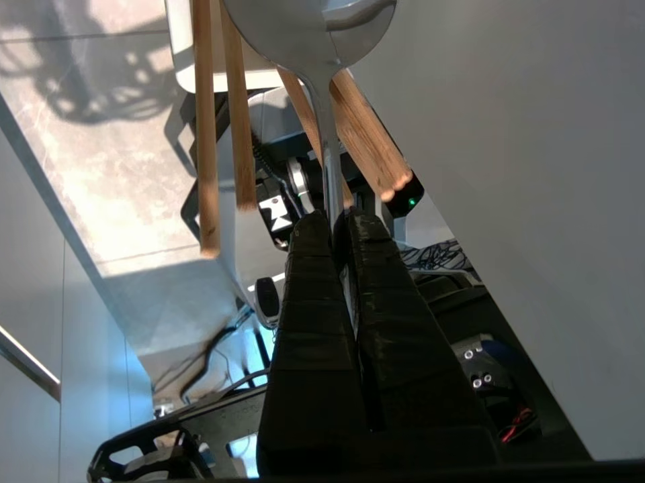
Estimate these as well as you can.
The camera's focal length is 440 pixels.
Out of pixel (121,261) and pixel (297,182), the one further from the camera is pixel (121,261).
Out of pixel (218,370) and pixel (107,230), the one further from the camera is pixel (218,370).
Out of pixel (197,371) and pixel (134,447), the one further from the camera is pixel (197,371).
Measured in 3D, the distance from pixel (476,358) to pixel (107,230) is 34.0 in.
